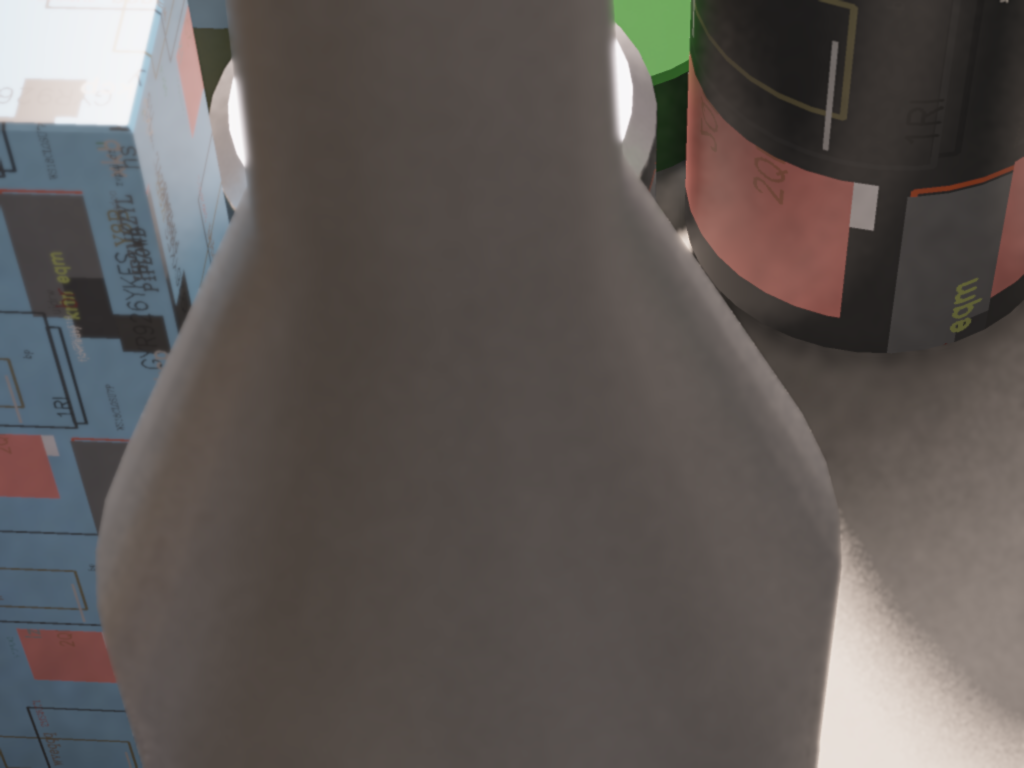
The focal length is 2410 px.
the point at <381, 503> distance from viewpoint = 0.205 m
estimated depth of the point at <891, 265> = 0.470 m
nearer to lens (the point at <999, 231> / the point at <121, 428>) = The point at <121, 428>
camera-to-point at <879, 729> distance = 0.443 m
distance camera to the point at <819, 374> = 0.496 m
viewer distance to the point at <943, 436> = 0.485 m
